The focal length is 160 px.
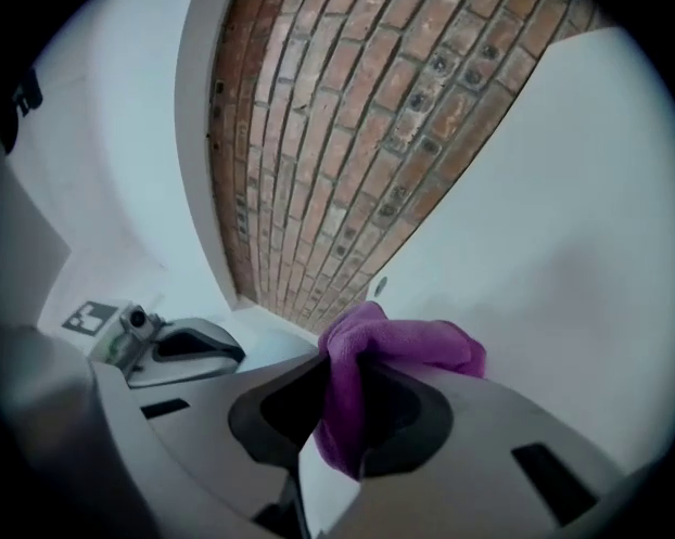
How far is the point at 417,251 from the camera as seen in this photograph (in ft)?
1.120

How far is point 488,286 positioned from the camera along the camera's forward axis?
5.32 inches

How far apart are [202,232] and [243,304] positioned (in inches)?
30.04

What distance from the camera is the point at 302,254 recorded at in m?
0.620

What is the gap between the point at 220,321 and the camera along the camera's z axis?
1.061m

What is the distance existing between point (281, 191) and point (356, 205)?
23.5 cm

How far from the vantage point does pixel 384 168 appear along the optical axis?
0.327 m

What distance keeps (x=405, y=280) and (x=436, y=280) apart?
0.107 metres

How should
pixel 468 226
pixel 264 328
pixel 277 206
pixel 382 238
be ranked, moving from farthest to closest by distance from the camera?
pixel 264 328 → pixel 277 206 → pixel 382 238 → pixel 468 226

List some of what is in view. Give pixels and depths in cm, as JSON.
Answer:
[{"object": "purple cloth", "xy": [407, 339], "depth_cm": 9.2}]

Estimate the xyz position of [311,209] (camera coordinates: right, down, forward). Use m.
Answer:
(-0.076, -0.179, 0.469)

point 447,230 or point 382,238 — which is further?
point 382,238

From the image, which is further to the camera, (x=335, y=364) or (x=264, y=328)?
(x=264, y=328)

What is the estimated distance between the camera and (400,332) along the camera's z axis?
9.5cm

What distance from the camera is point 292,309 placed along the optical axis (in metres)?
1.010

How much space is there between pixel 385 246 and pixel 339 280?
253 millimetres

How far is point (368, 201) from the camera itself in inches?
15.52

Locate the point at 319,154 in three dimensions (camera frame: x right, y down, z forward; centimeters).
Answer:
(-4.4, -28.1, 35.1)
